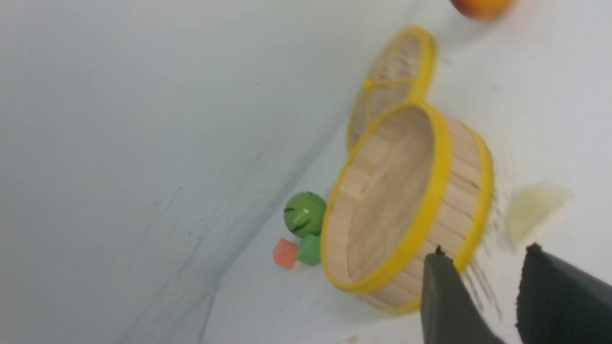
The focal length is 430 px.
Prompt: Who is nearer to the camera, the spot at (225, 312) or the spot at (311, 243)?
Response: the spot at (311, 243)

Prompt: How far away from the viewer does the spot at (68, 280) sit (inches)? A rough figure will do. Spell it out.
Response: forty-two inches

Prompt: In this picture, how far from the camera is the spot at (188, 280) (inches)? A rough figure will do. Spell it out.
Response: forty-four inches

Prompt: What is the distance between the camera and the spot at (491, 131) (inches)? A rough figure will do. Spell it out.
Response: eighteen inches

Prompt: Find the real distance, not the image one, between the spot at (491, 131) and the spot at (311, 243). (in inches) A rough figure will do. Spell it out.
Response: thirteen inches

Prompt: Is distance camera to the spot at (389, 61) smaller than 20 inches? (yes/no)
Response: no

